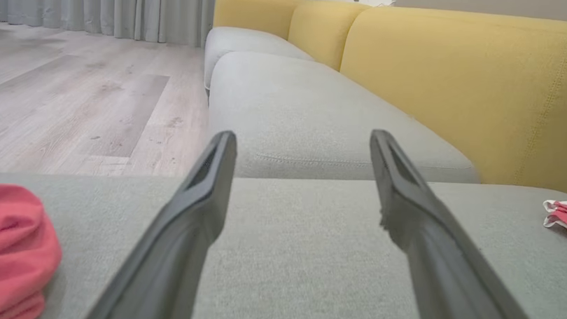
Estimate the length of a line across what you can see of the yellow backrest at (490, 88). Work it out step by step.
Physical size ≈ 40.3 cm
Opposite edges: (477, 170), (502, 15)
Size in the image = √((502 − 477)² + (170 − 15)²) = 157 px
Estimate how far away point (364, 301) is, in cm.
26.5
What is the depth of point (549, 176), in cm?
73.6
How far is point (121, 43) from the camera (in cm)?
299.9
